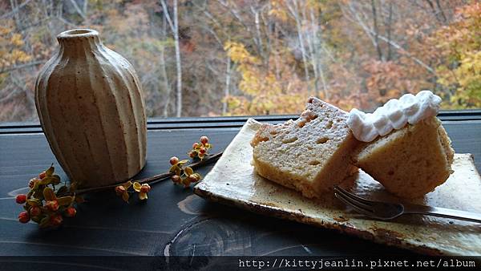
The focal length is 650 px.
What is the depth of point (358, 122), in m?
0.498
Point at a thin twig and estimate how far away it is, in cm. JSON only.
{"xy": [154, 177], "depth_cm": 55.4}
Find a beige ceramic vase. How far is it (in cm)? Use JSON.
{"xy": [91, 111], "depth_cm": 50.5}
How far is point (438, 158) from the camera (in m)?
0.477
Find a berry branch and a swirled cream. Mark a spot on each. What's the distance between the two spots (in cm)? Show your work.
Berry branch: at (66, 196), depth ≈ 51.2 cm
Swirled cream: at (393, 115), depth ≈ 48.4 cm
Difference across the image ≈ 25.9 cm
Depth difference = 51.2 − 48.4 = 2.8 cm
Straight-line distance = √(difference across the image² + depth difference²) = √(25.9² + 2.8²) = 26.1 cm
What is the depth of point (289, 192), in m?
0.512
